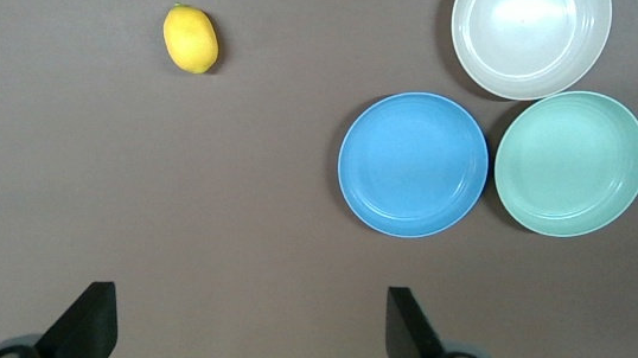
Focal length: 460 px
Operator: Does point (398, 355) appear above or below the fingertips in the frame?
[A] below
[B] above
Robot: A
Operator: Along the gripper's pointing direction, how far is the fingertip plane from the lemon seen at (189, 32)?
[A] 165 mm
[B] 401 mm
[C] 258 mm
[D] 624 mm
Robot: B
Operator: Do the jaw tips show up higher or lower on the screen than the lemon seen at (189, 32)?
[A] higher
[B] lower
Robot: B
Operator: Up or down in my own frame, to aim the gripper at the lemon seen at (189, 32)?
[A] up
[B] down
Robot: A
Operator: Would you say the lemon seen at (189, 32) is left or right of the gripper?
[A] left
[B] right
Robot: A
